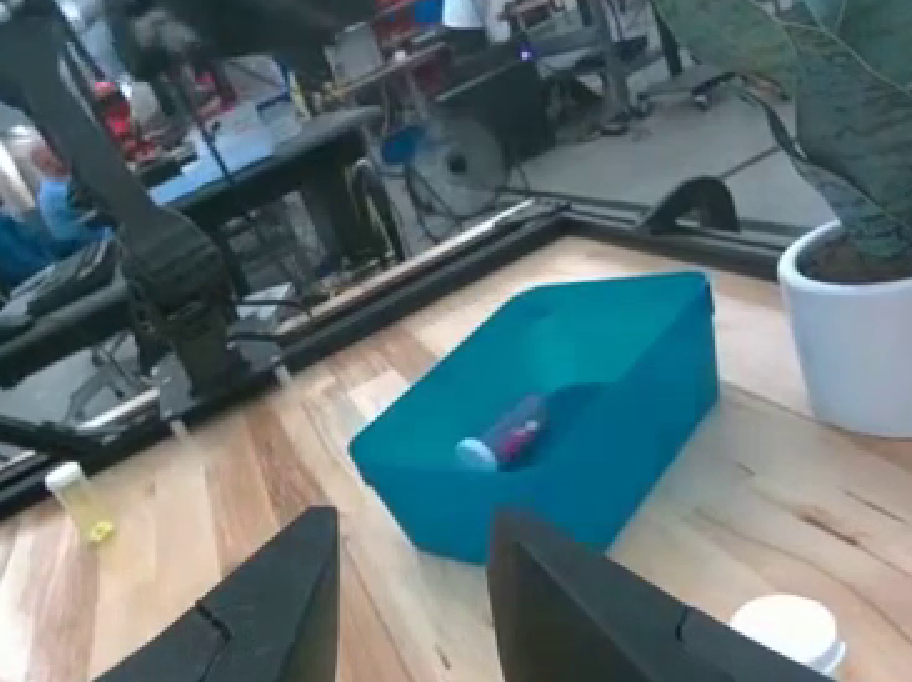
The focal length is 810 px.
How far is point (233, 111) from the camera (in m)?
1.457
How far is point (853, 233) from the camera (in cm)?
34.8
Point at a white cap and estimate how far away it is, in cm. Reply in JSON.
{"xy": [780, 620], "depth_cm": 22.6}
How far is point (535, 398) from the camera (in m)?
0.483
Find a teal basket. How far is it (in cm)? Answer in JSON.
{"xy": [598, 345], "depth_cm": 48.6}
